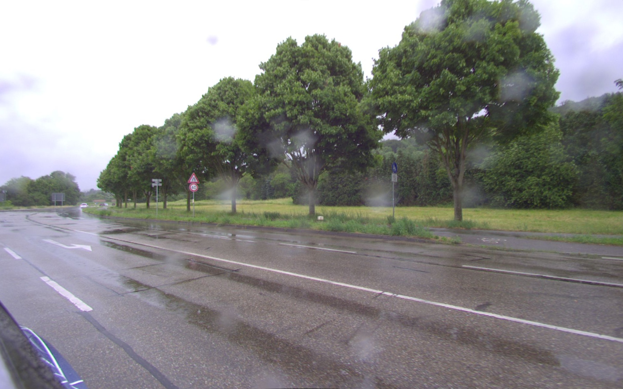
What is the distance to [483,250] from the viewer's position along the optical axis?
10.2 metres

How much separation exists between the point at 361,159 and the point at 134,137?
4149cm

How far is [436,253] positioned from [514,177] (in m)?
34.2

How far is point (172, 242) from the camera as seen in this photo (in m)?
11.7

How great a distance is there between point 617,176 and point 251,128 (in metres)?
36.8

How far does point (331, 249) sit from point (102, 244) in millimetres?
8650

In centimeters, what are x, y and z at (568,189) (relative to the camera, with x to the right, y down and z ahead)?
(2819, -37, 3487)

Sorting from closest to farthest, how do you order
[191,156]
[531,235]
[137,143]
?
[531,235] → [191,156] → [137,143]

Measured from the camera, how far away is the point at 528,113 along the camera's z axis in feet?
47.2

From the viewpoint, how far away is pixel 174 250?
32.0 feet

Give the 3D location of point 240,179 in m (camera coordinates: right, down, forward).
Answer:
(-6.13, -1.27, 30.05)

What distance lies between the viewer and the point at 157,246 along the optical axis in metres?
10.8

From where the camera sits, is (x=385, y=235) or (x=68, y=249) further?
(x=385, y=235)

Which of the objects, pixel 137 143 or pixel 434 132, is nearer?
pixel 434 132

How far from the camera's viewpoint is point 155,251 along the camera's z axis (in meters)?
9.58

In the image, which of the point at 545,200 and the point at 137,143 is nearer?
the point at 545,200

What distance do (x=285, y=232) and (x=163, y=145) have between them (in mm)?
23504

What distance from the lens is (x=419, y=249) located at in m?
11.7

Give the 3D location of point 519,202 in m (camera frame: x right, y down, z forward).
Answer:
(24.41, 1.00, 37.23)

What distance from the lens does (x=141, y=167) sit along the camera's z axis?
39.8 meters

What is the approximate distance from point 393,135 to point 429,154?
33.4 meters

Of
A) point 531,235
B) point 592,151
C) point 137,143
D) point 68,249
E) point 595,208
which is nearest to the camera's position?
point 68,249

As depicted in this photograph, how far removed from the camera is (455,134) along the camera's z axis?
18.6m
